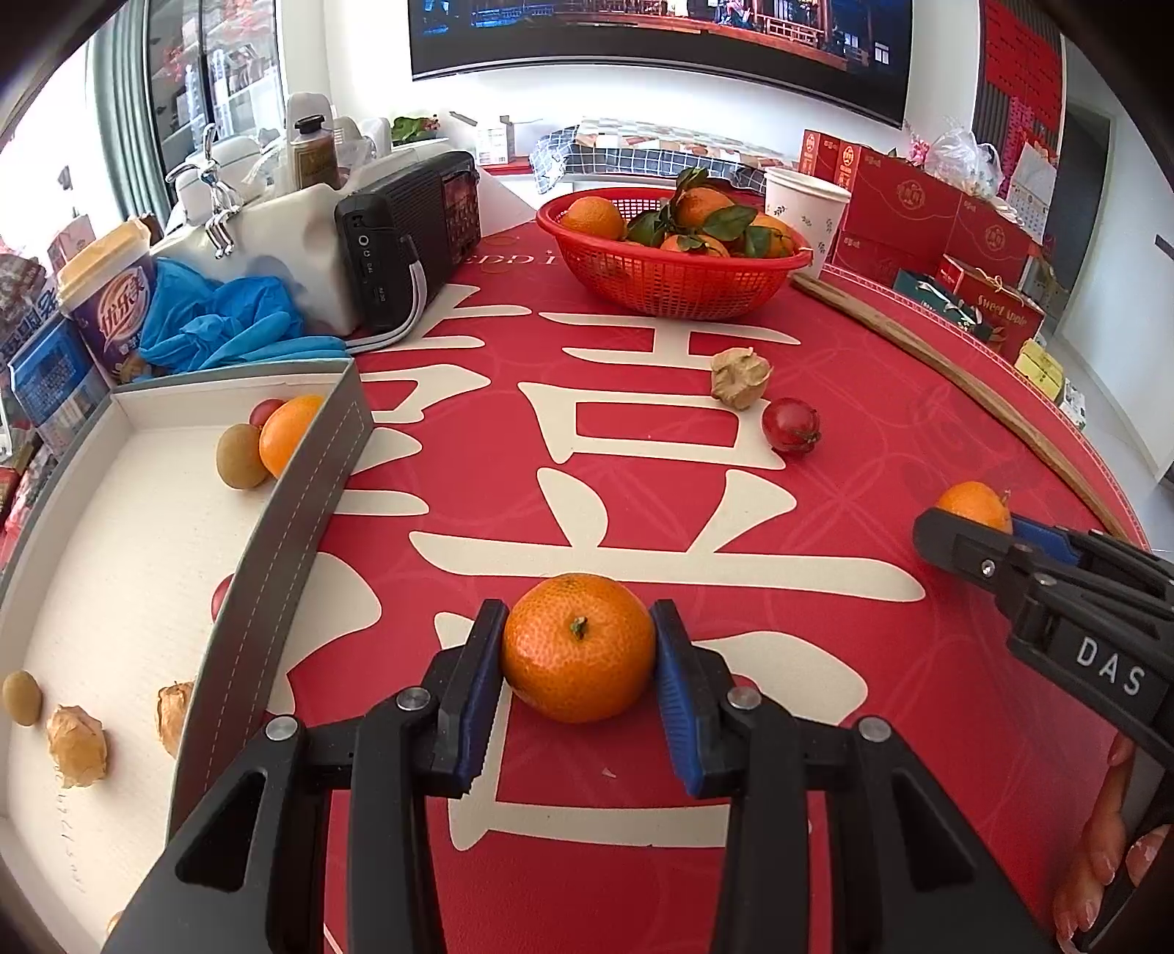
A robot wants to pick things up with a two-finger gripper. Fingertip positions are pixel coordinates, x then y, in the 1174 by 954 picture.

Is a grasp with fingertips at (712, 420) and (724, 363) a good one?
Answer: Yes

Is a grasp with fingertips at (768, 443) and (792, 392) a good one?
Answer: No

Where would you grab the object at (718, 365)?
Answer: [[680, 398], [779, 385]]

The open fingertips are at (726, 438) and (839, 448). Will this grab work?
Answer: Yes

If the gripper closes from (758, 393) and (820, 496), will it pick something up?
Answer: No

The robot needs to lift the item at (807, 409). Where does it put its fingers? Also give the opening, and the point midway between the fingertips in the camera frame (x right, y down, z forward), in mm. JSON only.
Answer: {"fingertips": [[726, 455], [839, 431]], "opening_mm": 64, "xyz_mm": [89, -25, 172]}

